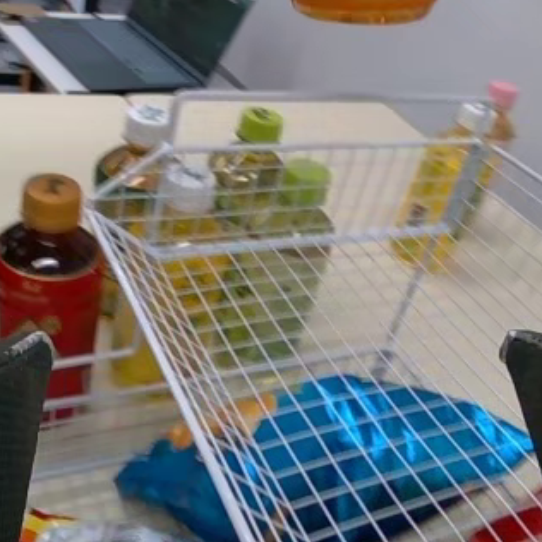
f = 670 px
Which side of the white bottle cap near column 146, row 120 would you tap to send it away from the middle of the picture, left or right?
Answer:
right
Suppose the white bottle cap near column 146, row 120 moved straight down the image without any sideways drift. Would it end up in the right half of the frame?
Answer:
no
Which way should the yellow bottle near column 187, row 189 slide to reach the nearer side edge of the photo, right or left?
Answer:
left
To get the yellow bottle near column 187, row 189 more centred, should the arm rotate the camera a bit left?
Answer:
yes
